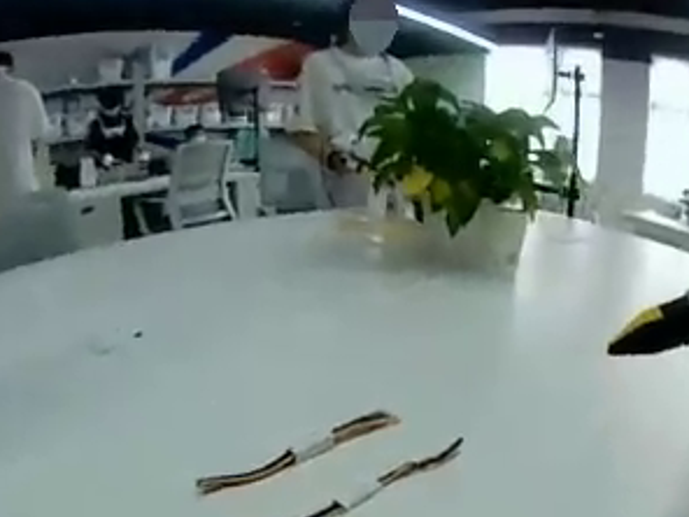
Find the distance between pixel (112, 12) and pixel (257, 394). Measure in centimeters. A rough figure will do.
about 619 cm

Seen from the camera, which is farther off, pixel (250, 513) or pixel (73, 166)?
pixel (73, 166)

what depth is pixel (257, 394) at
Measure in centimeters. A rough figure will do.
about 39 cm

Quick one: depth of pixel (199, 387), in centimeters? A rough figure will do.
about 40 cm

please estimate depth for pixel (680, 180)
Measure in centimeters. A rough figure will do.
about 433 cm

Based on this photo, what's the distance between pixel (250, 513) and pixel (680, 180), in centimeters? A rough figure will do.
about 555 cm

